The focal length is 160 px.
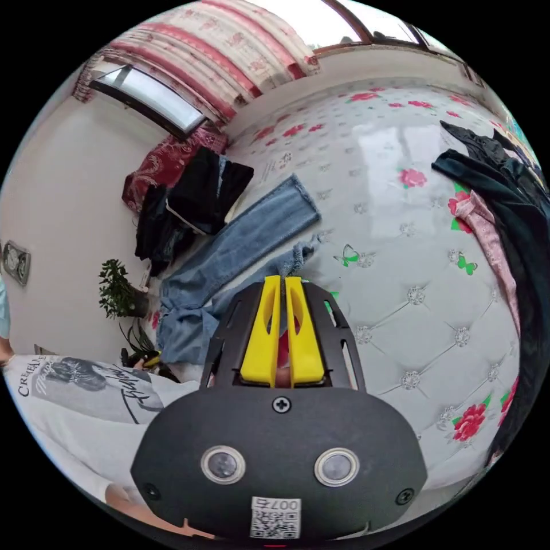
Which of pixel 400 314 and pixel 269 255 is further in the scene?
pixel 269 255

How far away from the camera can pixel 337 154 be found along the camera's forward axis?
0.44 m

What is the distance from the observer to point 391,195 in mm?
296

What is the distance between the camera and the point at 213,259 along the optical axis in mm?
556

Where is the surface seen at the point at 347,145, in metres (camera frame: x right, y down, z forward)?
(0.265, -0.489, 0.425)

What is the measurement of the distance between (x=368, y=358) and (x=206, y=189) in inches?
28.96

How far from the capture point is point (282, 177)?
1.856ft

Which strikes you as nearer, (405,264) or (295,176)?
(405,264)

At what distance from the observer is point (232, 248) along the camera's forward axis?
1.772 feet

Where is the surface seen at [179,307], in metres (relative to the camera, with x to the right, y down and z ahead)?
(-0.422, 0.121, 0.627)

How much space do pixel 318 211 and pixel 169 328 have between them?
2.395 ft

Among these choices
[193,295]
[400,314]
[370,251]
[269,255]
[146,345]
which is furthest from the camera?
[146,345]

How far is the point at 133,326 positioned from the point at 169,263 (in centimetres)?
85.9

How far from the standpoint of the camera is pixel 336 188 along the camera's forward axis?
396mm

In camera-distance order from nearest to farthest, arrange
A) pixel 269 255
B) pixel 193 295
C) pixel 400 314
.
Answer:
pixel 400 314, pixel 269 255, pixel 193 295

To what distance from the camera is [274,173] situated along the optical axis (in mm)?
611

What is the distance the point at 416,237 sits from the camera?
0.24m

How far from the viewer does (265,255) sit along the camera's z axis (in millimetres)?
468

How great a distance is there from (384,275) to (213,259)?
1.715ft

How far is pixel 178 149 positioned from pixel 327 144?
135.9 cm

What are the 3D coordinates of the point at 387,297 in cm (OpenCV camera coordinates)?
(20.8, 3.0, 25.1)

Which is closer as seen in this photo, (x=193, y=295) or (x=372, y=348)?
(x=372, y=348)

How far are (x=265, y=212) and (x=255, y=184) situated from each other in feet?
0.89
